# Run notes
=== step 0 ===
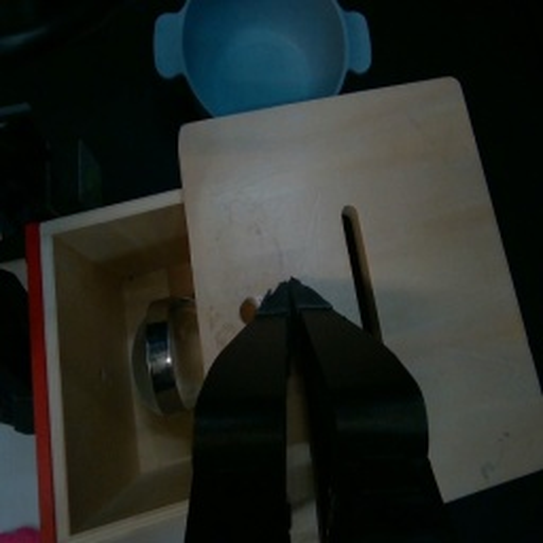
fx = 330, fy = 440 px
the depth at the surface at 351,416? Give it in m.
0.071 metres.
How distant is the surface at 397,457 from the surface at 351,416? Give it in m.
0.012 metres.
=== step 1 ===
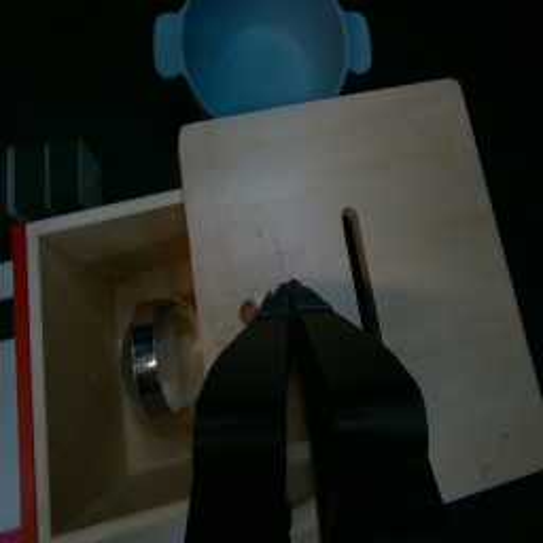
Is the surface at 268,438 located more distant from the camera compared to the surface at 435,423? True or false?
False.
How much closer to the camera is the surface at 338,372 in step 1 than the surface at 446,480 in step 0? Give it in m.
0.051 metres.
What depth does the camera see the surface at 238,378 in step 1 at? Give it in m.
0.081 metres.
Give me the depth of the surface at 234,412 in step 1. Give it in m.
0.072 metres.
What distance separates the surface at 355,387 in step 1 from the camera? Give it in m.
0.076 metres.
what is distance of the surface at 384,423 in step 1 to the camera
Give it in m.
0.071 metres.
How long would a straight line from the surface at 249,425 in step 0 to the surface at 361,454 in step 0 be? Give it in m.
0.025 metres.
